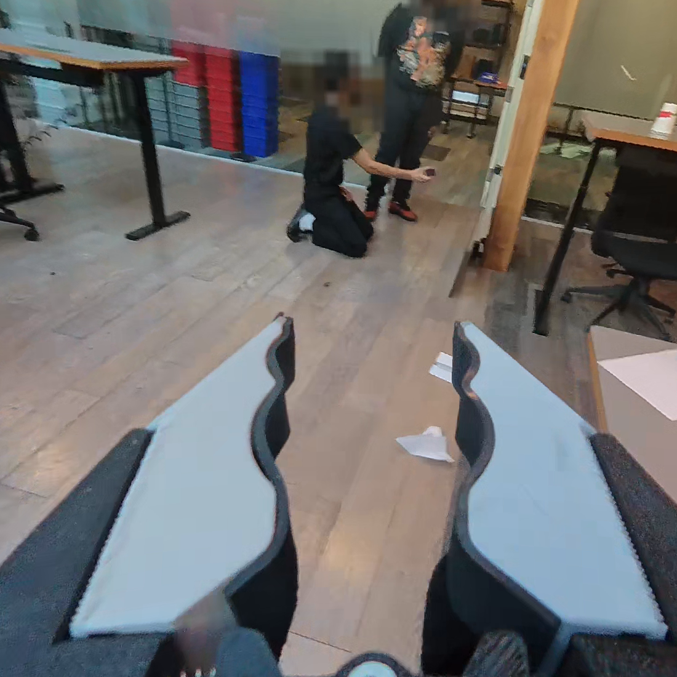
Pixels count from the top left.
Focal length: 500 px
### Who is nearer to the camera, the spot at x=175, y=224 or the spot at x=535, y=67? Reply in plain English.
It's the spot at x=535, y=67.

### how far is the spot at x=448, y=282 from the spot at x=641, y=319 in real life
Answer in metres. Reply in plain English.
approx 1.19 meters

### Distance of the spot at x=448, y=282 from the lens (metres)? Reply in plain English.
That's 3.11 meters.

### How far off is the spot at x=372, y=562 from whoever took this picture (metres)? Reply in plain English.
1.38 meters from the camera.

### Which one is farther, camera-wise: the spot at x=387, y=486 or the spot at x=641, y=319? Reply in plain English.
The spot at x=641, y=319 is more distant.

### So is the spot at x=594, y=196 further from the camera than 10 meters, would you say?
No

